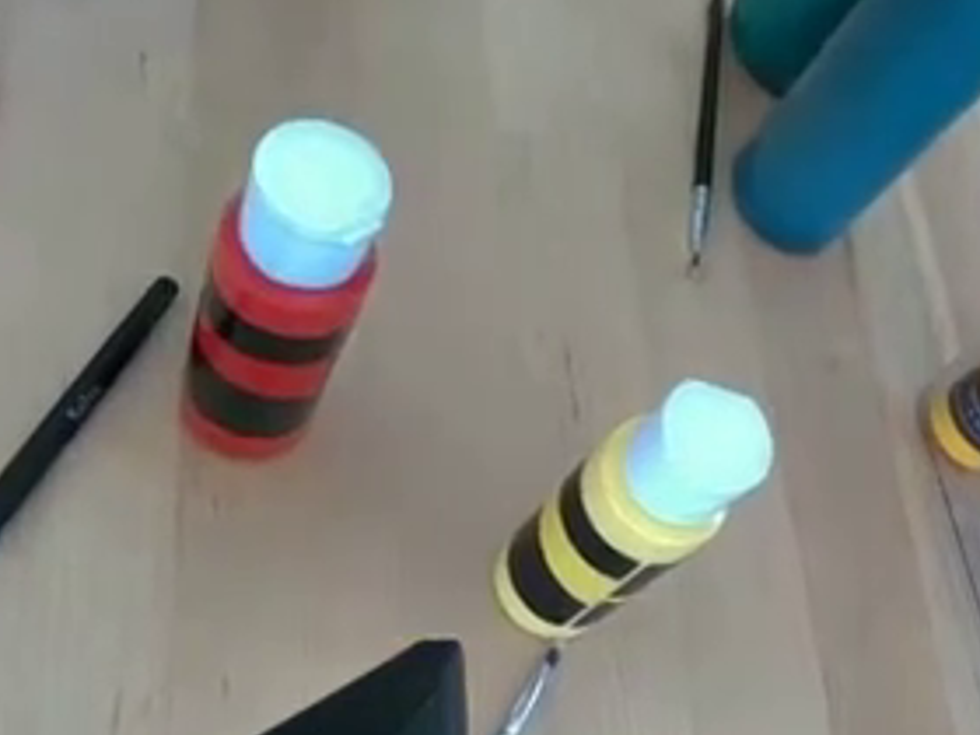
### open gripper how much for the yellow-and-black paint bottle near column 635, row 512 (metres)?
Approx. 0.031 meters

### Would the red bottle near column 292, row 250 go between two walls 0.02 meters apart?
No

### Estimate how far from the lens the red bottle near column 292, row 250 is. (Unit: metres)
Approx. 0.224 meters

